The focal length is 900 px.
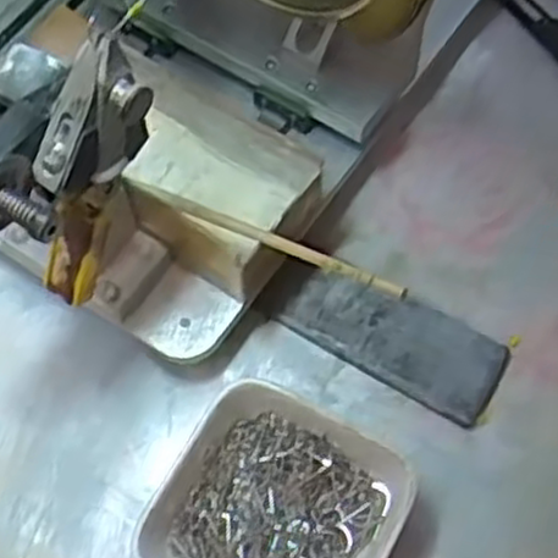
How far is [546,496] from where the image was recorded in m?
0.335

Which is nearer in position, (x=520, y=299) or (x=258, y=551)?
(x=258, y=551)

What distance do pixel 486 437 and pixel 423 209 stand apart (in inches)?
4.06

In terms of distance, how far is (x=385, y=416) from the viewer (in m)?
0.350

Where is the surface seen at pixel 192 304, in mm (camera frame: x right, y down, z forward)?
(-34, 10, 352)

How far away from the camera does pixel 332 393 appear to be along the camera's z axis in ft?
1.168

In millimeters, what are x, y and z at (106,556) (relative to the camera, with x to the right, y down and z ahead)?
(-63, 102, 331)

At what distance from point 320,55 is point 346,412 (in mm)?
143

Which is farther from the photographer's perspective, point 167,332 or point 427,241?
point 427,241

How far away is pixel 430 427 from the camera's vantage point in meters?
0.348

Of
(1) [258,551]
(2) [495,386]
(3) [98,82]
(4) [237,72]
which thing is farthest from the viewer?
(4) [237,72]

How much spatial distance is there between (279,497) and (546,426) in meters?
0.109

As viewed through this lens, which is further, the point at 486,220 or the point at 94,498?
the point at 486,220

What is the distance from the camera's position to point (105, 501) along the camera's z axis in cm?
34.1

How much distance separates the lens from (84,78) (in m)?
0.251

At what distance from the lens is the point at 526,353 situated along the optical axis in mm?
358

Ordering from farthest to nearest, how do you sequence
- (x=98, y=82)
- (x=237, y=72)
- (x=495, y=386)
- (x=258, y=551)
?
(x=237, y=72) → (x=495, y=386) → (x=258, y=551) → (x=98, y=82)

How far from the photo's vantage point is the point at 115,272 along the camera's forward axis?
0.348 m

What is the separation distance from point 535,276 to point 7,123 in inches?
8.62

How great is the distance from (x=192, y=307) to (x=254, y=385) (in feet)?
0.148

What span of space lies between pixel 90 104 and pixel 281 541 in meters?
0.165

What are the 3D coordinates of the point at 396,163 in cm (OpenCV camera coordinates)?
(5.1, -5.0, 39.4)

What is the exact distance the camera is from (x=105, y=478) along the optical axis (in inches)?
13.66
